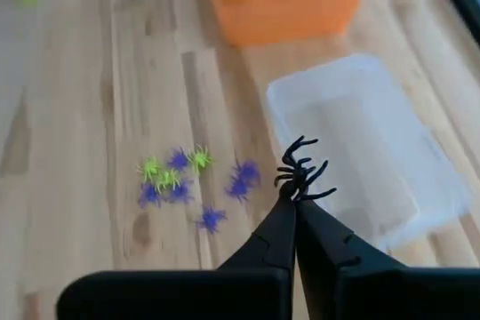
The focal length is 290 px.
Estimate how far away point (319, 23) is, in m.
0.374
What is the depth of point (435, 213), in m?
0.310
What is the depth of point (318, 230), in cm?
7.6
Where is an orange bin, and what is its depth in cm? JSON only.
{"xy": [258, 21], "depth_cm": 35.2}
